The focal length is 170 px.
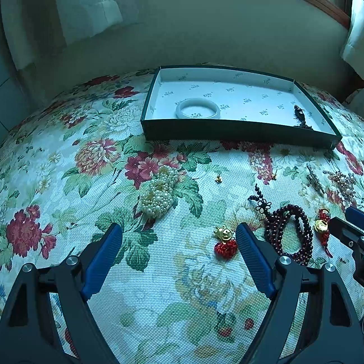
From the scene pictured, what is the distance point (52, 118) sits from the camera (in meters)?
0.291

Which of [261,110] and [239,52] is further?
[239,52]

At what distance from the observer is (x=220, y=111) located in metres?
0.264

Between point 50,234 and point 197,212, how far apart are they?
175mm

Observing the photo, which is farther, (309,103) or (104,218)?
(309,103)

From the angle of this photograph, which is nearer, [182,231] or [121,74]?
[182,231]

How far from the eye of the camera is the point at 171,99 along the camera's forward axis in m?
0.287

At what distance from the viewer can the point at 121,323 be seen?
0.360 ft

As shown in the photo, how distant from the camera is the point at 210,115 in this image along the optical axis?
10.07 inches

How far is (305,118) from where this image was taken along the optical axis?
0.267 m

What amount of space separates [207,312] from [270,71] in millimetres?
712

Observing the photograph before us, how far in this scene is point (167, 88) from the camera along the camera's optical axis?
1.022 feet

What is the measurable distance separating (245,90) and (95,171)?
32.3cm

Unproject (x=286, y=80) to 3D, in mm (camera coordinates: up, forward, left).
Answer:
(246, 310, -257)

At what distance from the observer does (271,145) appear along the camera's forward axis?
0.223 meters

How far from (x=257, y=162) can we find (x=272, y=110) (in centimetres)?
14.5

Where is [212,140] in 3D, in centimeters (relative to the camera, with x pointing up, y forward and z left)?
(5.7, 22.8, -4.1)
